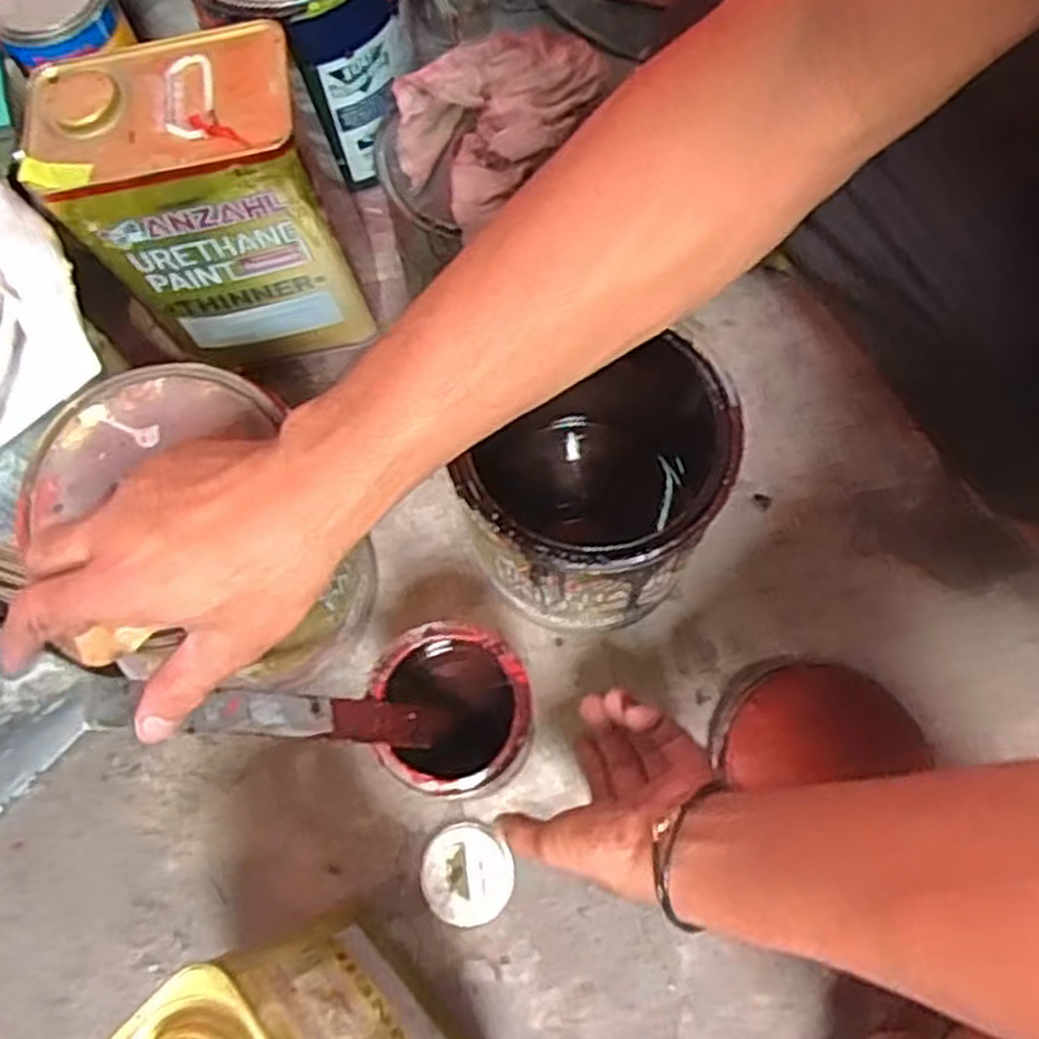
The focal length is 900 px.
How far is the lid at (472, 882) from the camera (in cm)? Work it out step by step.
Edges: (467, 820), (467, 929)
Actual size ≈ 7.2 cm
Size in the image = 929 − 820 = 109 px
Depth = focal length × actual size / size in the image = 900 × 7.2 / 109 = 59.4 cm
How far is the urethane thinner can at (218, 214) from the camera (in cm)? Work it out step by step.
Edges: (136, 44), (238, 364)
Actual size ≈ 24.3 cm
Size in the image = √((238 − 136)² + (364 − 44)²) = 336 px
Depth = focal length × actual size / size in the image = 900 × 24.3 / 336 = 65.1 cm
